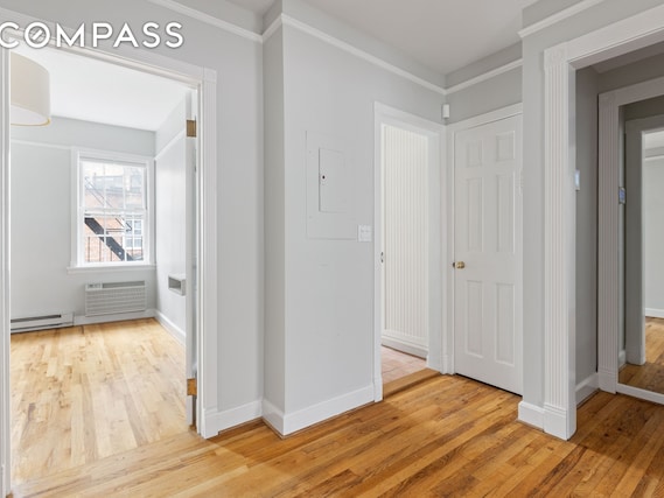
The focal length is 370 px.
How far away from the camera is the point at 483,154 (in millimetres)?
3080

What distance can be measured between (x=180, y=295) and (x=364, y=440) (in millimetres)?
3274

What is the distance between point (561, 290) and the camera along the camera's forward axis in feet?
7.33

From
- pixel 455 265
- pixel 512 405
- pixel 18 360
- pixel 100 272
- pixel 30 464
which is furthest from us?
pixel 100 272

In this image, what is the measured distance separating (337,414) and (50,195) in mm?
5241

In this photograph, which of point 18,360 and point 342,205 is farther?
point 18,360

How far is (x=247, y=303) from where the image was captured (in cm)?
251

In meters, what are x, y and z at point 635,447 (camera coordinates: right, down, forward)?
(1.81, 1.18, 2.11)

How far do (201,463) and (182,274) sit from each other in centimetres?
295

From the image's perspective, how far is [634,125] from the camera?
9.90 ft

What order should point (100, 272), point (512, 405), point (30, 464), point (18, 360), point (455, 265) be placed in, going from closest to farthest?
point (30, 464) < point (512, 405) < point (455, 265) < point (18, 360) < point (100, 272)

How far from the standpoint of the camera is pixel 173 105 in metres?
4.79

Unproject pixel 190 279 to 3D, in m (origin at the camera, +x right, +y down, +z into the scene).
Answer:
(-0.93, 0.20, 2.46)

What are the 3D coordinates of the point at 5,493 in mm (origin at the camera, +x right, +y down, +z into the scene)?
(-1562, 1174, 1818)

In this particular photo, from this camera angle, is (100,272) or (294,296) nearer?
(294,296)

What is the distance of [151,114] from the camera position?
17.0 feet

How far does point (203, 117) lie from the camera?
2.32 metres

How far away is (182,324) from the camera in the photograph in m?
4.64

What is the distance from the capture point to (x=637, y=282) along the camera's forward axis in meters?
3.09

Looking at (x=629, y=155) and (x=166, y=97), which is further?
(x=166, y=97)

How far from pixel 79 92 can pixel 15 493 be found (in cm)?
422

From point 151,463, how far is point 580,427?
8.76ft

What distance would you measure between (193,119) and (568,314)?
2.73 meters
